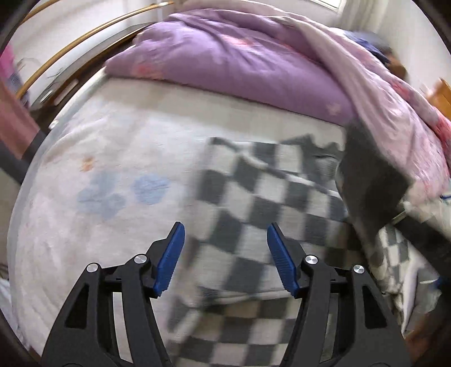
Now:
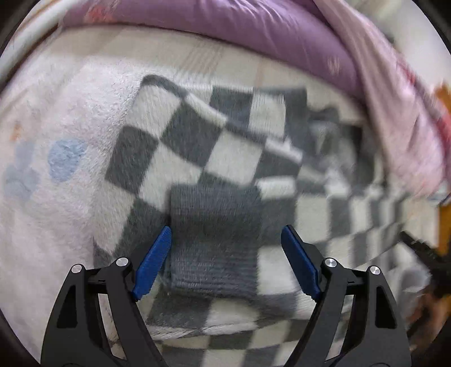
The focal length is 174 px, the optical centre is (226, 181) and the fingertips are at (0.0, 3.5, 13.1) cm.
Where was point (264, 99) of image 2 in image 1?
[285, 148]
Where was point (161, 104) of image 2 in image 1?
[226, 156]
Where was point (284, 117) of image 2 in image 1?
[298, 159]
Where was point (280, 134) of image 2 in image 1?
[296, 171]
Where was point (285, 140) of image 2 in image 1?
[299, 174]
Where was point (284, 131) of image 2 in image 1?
[298, 169]
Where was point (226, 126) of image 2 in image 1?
[263, 169]
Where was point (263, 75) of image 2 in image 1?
[283, 127]
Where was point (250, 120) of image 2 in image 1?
[277, 163]
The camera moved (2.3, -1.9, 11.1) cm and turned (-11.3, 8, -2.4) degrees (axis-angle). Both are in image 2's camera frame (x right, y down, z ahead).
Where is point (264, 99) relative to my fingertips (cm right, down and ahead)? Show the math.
Same point in image 1: (285, 148)
Lens distortion: too large to triangulate
Depth by eye ≈ 19.5 cm
Right of the camera ≈ 4.7 cm
Down from the camera ≈ -10.2 cm
From the fingertips = (right, down, depth) - fingertips = (4.7, -10.2, 19.5) - (0.0, 3.5, 13.1) = (4.7, -13.7, 6.4) cm
Between the fingers? no
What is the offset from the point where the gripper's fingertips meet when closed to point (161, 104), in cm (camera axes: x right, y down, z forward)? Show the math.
Same point in image 1: (226, 156)
Lens distortion: too large to triangulate
Depth by eye ≈ 14.2 cm
Right of the camera ≈ -6.1 cm
Down from the camera ≈ -7.2 cm
From the fingertips = (right, down, depth) - fingertips = (-6.1, -7.2, 14.2) - (0.0, 3.5, 13.1) = (-6.1, -10.7, 1.1) cm
Between the fingers? no
